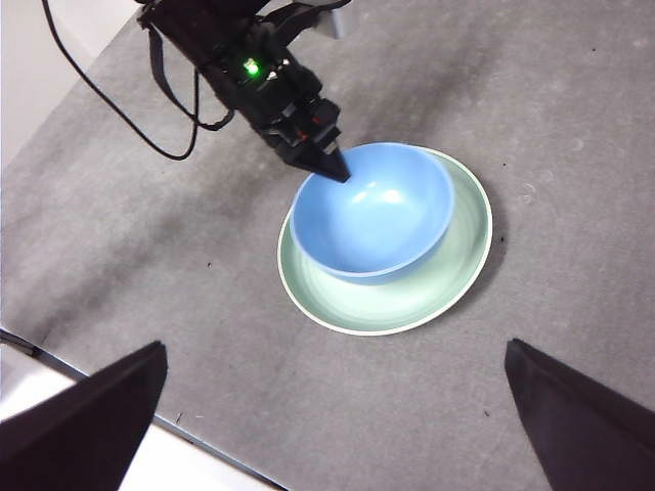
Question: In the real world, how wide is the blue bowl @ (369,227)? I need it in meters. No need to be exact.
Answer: Something like 0.14 m.

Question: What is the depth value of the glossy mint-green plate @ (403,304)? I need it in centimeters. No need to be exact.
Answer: Around 40 cm.

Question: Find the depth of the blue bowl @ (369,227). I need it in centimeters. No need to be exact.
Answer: It's about 44 cm away.

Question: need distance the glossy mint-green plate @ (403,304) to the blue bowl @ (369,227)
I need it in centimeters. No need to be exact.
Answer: About 8 cm apart.

